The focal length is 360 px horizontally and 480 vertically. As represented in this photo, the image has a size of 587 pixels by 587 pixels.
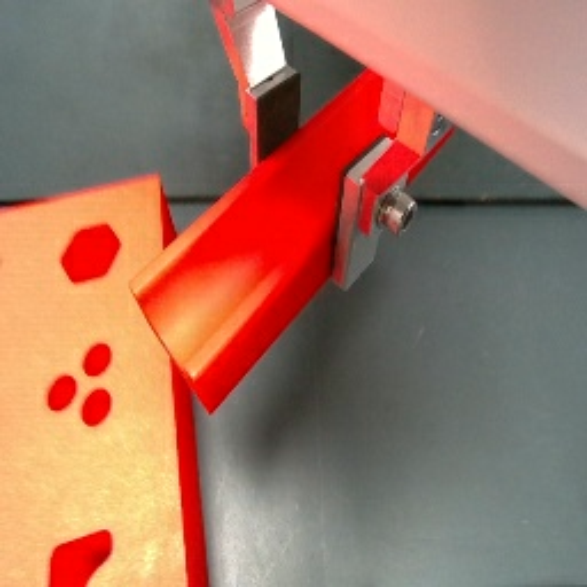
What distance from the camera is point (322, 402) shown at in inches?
9.10

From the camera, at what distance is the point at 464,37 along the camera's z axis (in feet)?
0.161

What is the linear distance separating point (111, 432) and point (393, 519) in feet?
0.511

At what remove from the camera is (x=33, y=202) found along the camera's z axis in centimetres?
30.2

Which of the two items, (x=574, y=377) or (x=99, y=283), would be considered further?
(x=574, y=377)

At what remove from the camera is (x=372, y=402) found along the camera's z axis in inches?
9.08

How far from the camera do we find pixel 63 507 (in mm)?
160

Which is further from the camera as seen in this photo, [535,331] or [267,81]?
[535,331]

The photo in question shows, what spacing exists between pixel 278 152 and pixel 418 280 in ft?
0.556

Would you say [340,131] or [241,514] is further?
[241,514]

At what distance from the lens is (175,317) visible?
0.108 meters

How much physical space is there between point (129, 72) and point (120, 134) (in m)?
0.036

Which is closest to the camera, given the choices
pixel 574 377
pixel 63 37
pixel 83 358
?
pixel 83 358

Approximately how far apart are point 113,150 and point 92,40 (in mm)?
60

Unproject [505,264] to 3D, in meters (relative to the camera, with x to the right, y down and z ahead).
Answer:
(0.168, -0.018, 0.273)

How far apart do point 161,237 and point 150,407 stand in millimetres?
82

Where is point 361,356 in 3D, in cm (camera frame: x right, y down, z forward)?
(5.0, 3.1, 24.4)

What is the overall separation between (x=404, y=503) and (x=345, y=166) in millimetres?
153

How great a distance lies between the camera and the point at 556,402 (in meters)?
0.230

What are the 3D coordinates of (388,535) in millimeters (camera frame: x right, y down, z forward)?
(57, 101, 200)

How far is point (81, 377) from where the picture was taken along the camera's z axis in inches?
7.28

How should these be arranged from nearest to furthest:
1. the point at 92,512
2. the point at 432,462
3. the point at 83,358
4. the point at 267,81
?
the point at 267,81
the point at 92,512
the point at 83,358
the point at 432,462

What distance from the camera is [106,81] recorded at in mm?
275
